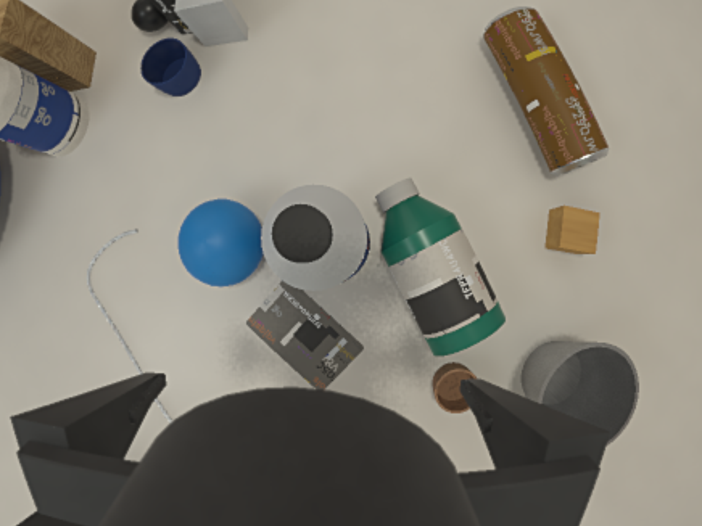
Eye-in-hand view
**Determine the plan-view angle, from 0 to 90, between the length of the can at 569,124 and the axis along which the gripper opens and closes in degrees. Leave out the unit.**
67

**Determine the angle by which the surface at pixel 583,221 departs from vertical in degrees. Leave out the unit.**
90

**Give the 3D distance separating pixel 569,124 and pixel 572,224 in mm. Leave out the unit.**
75

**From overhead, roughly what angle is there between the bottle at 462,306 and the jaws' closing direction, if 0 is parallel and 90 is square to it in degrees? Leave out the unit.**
62

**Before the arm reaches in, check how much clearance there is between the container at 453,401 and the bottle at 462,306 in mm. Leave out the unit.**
18

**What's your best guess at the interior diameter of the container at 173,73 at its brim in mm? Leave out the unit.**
42

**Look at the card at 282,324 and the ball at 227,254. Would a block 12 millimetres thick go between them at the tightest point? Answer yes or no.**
Yes

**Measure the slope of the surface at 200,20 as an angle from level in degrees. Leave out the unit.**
90

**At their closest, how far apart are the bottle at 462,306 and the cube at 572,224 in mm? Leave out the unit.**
62

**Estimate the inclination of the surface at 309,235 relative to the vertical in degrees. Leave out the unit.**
90

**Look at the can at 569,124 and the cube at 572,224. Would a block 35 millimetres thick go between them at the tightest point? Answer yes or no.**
No

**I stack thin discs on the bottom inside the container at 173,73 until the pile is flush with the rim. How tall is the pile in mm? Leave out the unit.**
36

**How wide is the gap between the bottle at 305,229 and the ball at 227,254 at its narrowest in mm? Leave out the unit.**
14

